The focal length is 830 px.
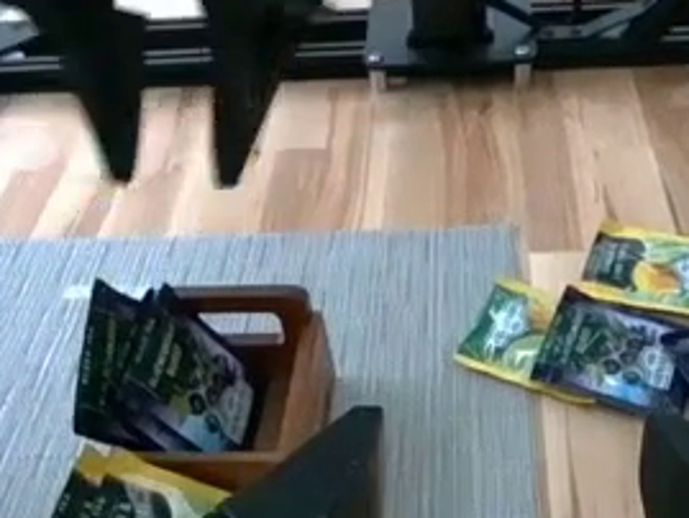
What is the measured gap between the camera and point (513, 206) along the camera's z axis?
1.690 ft

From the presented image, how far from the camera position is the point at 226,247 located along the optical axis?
523 mm

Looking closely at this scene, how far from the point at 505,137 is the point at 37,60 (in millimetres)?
382

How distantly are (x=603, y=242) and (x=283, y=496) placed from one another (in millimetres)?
429

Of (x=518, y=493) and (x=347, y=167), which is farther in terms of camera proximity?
(x=347, y=167)

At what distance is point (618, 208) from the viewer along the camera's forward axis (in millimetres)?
499

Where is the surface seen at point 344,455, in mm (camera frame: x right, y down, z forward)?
(0, 21, 89)

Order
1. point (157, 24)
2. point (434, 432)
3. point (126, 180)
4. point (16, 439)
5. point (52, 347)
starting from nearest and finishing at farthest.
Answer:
point (126, 180) → point (434, 432) → point (16, 439) → point (52, 347) → point (157, 24)

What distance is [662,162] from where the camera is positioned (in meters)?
0.528

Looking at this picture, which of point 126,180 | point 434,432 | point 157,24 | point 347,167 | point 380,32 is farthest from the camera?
point 157,24

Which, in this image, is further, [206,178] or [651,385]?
[206,178]

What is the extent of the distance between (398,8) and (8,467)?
1.445 feet

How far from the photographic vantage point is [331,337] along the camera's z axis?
17.88 inches

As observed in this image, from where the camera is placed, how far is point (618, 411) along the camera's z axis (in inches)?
15.29

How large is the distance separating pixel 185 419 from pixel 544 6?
450 millimetres

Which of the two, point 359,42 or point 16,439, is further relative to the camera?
point 359,42

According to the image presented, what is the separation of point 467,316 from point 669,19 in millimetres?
309

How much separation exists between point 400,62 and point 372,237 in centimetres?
17.4

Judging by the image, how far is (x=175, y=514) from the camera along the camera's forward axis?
0.336 metres

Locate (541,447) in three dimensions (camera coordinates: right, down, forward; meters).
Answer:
(0.094, 0.089, 0.381)

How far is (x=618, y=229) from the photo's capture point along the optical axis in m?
0.482

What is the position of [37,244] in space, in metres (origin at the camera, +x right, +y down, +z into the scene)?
(-0.190, -0.008, 0.550)

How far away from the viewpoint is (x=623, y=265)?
17.98 inches
